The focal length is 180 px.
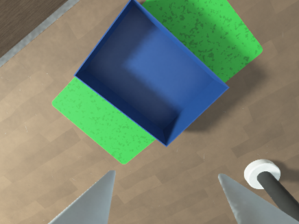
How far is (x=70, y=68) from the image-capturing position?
423mm

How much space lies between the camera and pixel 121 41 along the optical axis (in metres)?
0.402

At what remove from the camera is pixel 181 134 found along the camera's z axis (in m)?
0.510

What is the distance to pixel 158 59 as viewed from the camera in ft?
1.386

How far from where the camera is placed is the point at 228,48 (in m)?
0.425

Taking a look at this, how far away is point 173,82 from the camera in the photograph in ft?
1.466

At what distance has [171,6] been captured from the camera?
0.382 meters

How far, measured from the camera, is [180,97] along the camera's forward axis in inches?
18.25

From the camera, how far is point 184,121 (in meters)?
0.439
